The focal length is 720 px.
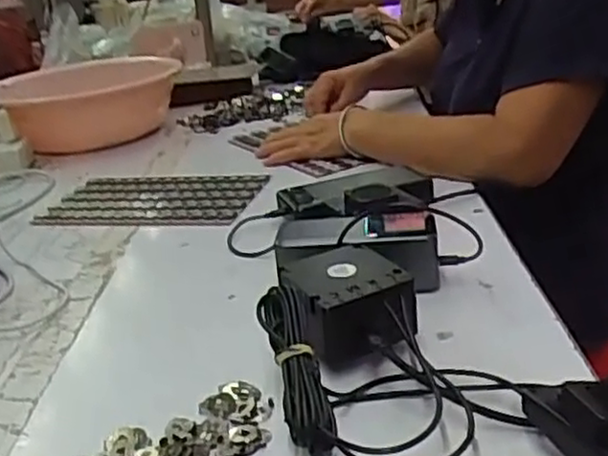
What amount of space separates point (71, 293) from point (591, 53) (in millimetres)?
556

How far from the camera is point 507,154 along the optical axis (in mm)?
757

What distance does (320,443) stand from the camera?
1.306 feet

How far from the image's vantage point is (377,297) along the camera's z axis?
0.465 m

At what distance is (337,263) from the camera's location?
0.508m

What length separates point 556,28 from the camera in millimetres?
715

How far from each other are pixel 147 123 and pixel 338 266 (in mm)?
759

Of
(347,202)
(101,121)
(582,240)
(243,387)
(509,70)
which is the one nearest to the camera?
(243,387)

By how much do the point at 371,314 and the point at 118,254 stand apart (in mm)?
352

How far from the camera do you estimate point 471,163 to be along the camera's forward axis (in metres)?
0.773

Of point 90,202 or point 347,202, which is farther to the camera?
point 90,202

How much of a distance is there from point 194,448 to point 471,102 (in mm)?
551

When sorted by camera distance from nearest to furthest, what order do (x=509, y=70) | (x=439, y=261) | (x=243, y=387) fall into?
(x=243, y=387)
(x=439, y=261)
(x=509, y=70)

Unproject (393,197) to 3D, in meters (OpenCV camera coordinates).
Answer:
(0.083, -0.028, 0.673)

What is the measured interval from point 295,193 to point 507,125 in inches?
9.10

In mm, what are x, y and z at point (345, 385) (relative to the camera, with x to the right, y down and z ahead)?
(28, 106, 484)

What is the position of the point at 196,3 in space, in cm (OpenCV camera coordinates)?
(-30.8, -64.5, 205.3)

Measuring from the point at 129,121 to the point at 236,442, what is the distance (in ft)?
2.711

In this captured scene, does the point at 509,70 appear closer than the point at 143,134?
Yes

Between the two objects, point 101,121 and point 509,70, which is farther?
point 101,121

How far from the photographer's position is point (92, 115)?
1109mm

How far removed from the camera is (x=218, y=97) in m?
1.381

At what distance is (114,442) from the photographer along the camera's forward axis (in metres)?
0.428
